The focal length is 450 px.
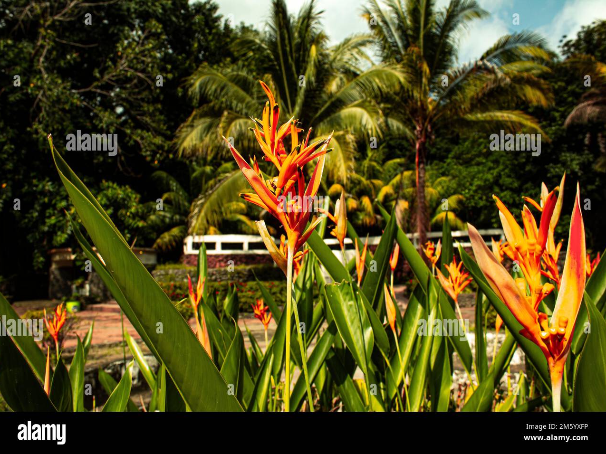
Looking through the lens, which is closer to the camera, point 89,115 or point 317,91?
point 317,91

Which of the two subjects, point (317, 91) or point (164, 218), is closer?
point (317, 91)

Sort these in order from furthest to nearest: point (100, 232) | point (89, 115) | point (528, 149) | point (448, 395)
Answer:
point (528, 149)
point (89, 115)
point (448, 395)
point (100, 232)

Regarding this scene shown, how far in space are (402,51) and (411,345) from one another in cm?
1155

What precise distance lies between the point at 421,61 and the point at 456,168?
821 cm

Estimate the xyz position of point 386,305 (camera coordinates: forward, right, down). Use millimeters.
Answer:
(1069, 200, 189)

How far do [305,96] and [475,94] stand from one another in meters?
4.23

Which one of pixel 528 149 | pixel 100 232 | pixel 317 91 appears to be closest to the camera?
pixel 100 232

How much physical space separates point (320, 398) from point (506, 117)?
11714 mm

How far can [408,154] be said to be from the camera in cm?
1691

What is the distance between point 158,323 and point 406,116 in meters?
12.4

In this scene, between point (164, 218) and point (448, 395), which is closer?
point (448, 395)

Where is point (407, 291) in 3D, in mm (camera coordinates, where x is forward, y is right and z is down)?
(7431, 1737, 1083)

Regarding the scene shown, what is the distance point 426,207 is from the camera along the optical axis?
37.2 feet

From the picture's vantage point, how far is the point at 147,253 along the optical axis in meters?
14.2

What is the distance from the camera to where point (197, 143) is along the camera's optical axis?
34.8ft

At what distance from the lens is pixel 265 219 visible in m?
12.8

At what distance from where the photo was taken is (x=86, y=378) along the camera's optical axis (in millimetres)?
2425

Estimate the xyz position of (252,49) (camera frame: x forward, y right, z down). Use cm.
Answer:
(1087, -124, -434)

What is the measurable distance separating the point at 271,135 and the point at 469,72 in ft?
38.3

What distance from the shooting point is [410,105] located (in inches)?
462

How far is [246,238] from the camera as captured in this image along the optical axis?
14366mm

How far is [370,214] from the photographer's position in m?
16.1
